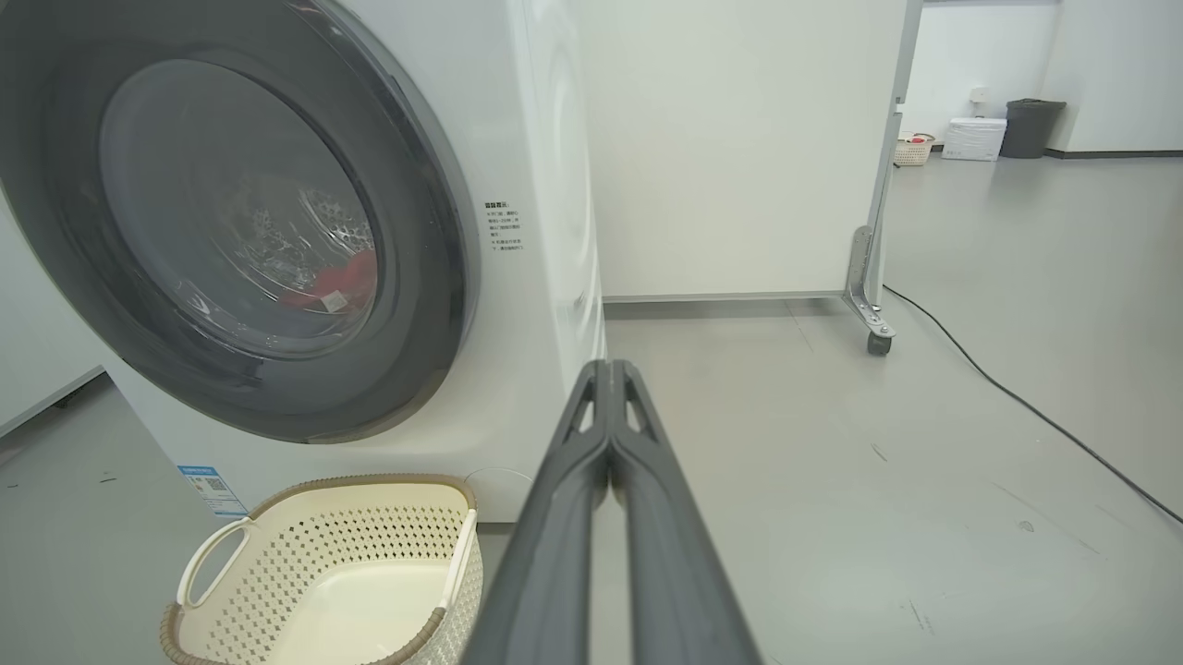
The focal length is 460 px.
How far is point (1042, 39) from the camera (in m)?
2.160
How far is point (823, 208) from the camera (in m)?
0.923
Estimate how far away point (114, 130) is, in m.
0.391
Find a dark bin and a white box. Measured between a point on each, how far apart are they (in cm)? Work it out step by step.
Dark bin: at (1028, 128), depth ~ 218.9 cm
White box: at (969, 138), depth ~ 230.7 cm
Gap in the image plane ~ 22.8 cm
Depth gap = 230.7 - 218.9 = 11.8 cm
Straight-line distance = sqrt(gap in the image plane**2 + depth gap**2) = sqrt(22.8**2 + 11.8**2) = 25.7 cm
